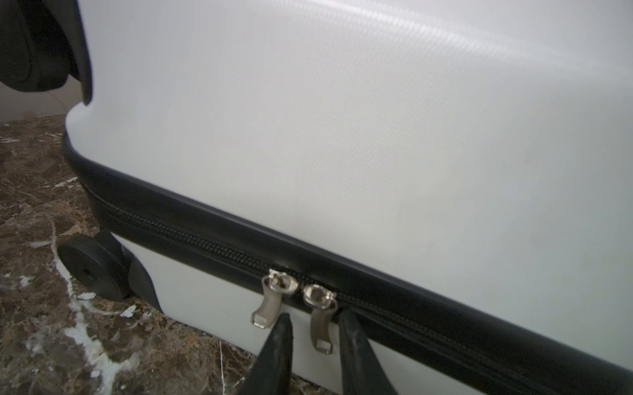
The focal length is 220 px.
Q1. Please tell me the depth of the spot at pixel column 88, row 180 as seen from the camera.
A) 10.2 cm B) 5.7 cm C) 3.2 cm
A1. A

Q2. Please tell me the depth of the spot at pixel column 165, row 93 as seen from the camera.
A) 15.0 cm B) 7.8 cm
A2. B

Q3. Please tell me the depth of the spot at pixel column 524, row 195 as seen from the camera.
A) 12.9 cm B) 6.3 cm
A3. B

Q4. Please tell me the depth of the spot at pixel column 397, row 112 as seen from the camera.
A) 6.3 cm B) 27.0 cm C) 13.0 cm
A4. A

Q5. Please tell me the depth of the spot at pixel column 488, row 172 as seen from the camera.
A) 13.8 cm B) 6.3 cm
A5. B

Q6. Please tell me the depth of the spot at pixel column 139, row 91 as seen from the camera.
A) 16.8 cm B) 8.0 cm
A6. B

